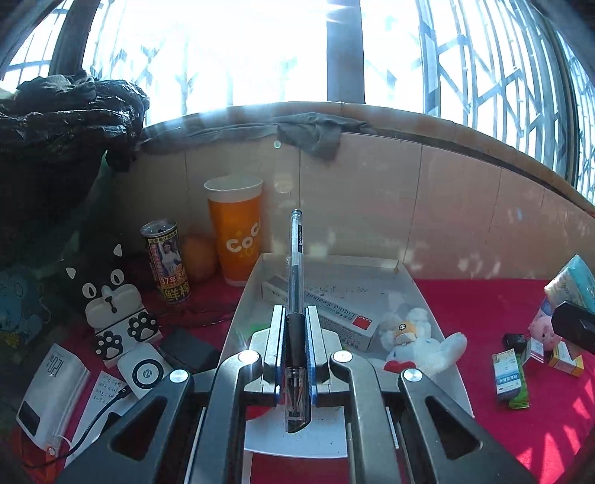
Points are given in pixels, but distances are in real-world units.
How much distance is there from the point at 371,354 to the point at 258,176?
0.30m

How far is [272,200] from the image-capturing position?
0.36m

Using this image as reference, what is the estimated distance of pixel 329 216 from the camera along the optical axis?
365 millimetres

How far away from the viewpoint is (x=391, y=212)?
1.153ft

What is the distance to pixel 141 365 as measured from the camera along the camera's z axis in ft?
0.65

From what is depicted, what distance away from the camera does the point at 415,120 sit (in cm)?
30.4

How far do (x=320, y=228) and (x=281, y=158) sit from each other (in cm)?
13.1

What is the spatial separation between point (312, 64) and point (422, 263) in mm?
502

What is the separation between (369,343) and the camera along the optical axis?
0.25 m

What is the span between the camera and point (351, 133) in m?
0.30

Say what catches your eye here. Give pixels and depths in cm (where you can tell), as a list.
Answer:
- clear-barrelled pen [296, 298]
- boxed tube [335, 313]: 28.0 cm
- white tray [417, 297]: 30.1 cm
- white plush toy [417, 341]: 20.3 cm

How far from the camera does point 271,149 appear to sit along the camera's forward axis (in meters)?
0.32

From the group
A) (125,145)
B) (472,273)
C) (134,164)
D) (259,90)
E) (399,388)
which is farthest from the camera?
(259,90)

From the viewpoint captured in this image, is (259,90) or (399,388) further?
(259,90)

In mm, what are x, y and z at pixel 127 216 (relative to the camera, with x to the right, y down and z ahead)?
(-356, -76, 390)

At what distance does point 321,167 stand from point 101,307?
388mm

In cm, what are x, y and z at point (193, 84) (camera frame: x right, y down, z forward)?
(-26.3, -43.9, 43.7)

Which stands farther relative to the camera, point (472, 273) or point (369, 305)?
point (472, 273)
